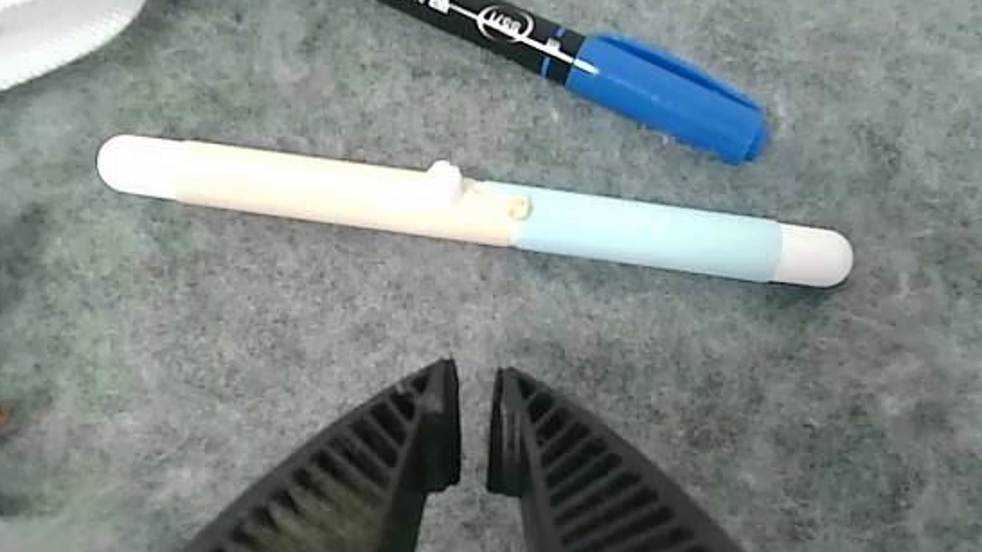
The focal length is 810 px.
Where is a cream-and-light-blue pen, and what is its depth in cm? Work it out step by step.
Position in the image: (470, 205)
Endpoints: (100, 153), (852, 255)
Apparent span = sqrt((852 - 100)**2 + (255 - 153)**2) = 759 px
True span ~ 14.4 cm
Distance = focal length * true span / apparent span = 810 * 14.4 / 759 = 15.4 cm
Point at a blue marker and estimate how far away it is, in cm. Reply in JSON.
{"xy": [452, 0], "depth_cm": 16.8}
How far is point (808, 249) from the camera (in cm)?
15.3
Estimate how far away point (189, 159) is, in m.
0.154
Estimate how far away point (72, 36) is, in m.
0.160
